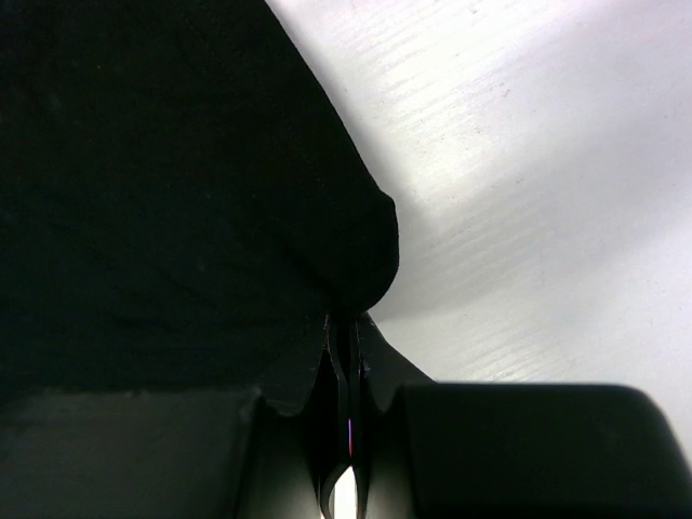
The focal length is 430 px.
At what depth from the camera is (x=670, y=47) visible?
123 millimetres

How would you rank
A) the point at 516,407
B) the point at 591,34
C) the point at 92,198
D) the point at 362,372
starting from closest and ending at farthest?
the point at 516,407, the point at 362,372, the point at 591,34, the point at 92,198

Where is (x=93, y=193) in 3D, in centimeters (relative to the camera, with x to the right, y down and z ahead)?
(-8.4, -2.2, 14.3)

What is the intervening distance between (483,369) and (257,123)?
118mm

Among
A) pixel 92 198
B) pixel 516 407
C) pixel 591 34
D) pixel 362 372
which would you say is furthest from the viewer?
pixel 92 198

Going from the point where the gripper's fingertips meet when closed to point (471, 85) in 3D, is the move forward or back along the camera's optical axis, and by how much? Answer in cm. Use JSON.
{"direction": "back", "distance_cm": 2.2}

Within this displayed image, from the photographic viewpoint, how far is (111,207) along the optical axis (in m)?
0.14

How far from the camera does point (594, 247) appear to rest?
143 millimetres

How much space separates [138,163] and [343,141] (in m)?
0.07

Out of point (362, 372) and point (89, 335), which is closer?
point (362, 372)

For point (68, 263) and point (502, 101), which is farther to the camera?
point (68, 263)

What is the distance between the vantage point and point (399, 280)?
147 millimetres

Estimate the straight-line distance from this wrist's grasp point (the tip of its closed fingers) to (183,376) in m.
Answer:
0.07

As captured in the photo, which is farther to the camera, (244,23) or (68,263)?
(68,263)

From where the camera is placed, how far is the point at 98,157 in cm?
13.9

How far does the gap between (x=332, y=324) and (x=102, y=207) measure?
0.297 ft

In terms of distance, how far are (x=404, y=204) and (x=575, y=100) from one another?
6.0cm

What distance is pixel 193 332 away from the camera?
16.0 cm

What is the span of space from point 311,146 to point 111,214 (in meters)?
0.07

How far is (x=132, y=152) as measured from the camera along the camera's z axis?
13.8cm

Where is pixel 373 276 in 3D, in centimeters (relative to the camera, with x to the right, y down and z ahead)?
(1.1, 0.6, 14.9)

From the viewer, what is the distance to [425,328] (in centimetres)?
15.3

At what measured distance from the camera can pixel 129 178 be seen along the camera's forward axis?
0.14 meters

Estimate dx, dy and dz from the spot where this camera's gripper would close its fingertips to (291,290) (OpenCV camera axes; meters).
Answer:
(-0.018, -0.009, 0.004)

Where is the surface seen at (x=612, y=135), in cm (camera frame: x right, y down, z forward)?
(8.4, -3.8, 13.1)

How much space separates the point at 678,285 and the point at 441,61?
114 millimetres

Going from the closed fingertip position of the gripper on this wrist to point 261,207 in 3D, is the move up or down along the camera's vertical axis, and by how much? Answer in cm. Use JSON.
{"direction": "up", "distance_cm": 3.8}
